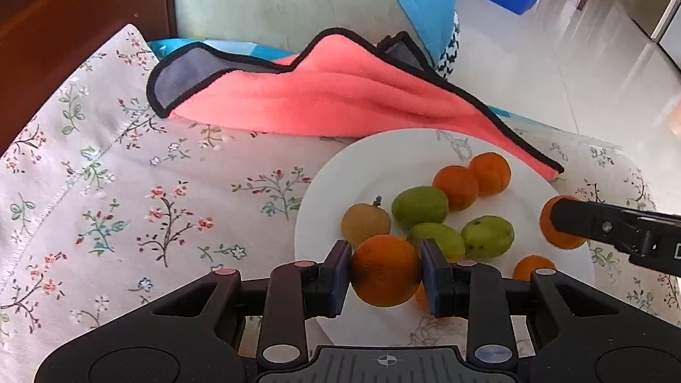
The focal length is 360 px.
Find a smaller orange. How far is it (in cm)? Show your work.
Position in the image: (491, 170)
Opposite edges: (483, 153), (499, 193)
Size in the image = sqrt((499 - 483)**2 + (193 - 153)**2) = 43 px
True size ~ 3.1 cm
Distance from the camera = focal length * true size / size in the image = 360 * 3.1 / 43 = 26.0 cm
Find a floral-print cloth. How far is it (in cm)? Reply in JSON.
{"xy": [122, 203], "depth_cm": 19.5}
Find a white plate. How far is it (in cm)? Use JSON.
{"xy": [386, 164], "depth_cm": 26.0}
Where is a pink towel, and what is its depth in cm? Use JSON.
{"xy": [340, 89], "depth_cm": 27.6}
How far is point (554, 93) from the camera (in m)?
1.119
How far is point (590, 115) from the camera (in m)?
1.097
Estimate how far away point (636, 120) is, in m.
1.197
